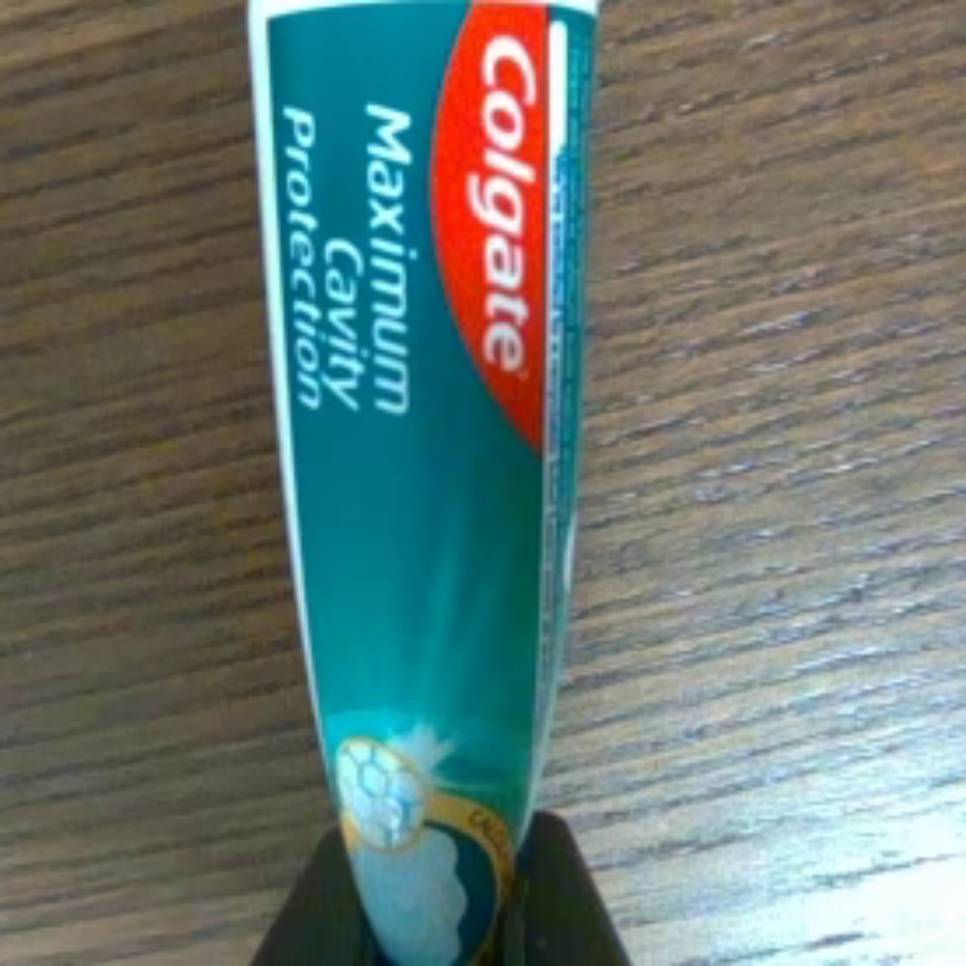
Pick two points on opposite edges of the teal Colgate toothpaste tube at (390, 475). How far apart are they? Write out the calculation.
Actual size: about 2.0 cm
Edges: (285, 475), (575, 475)
Size in the image = 575 - 285 = 290 px
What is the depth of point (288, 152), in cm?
7.2
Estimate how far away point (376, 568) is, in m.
0.07
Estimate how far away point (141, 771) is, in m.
0.10
